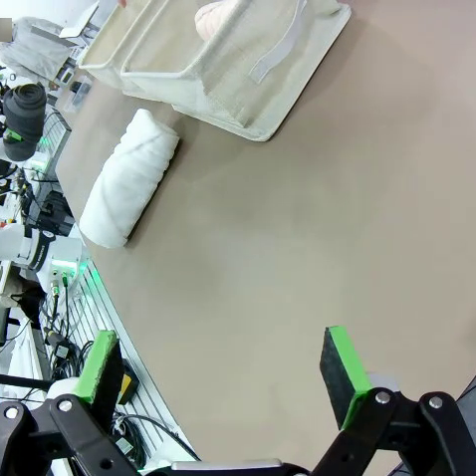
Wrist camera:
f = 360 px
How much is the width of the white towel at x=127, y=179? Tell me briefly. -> 0.090 m wide.
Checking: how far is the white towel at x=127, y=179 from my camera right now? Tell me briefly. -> Looks like 0.514 m.
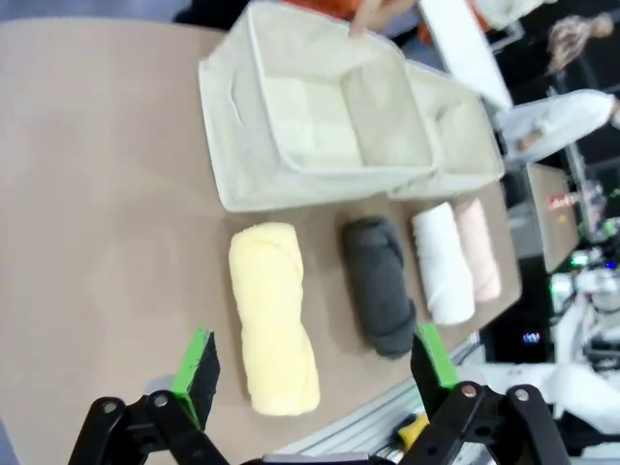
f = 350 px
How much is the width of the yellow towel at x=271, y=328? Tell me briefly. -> 0.064 m wide.
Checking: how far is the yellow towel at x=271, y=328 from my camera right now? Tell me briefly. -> Looks like 0.356 m.
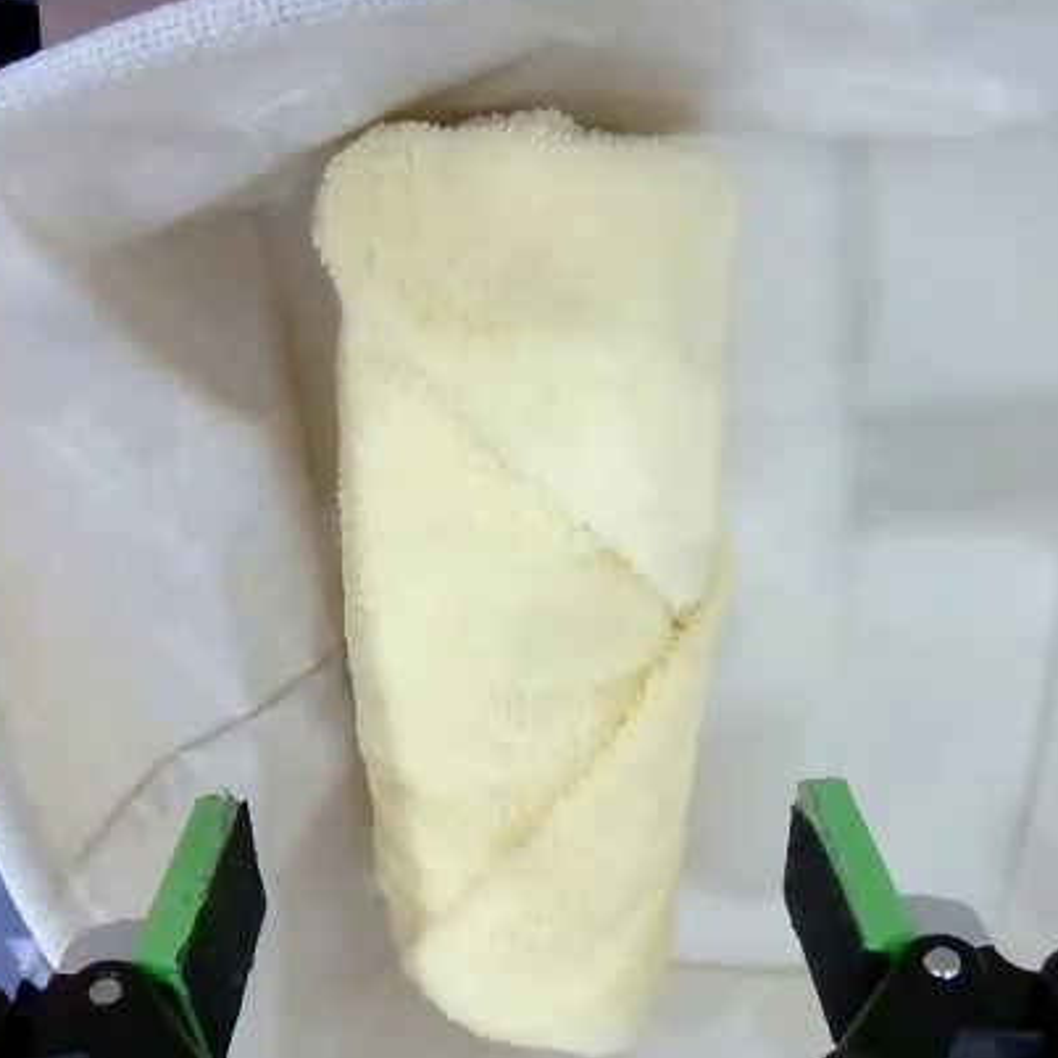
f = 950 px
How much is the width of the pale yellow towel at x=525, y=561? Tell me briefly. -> 0.081 m wide.
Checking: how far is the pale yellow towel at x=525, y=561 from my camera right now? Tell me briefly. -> Looks like 0.173 m.
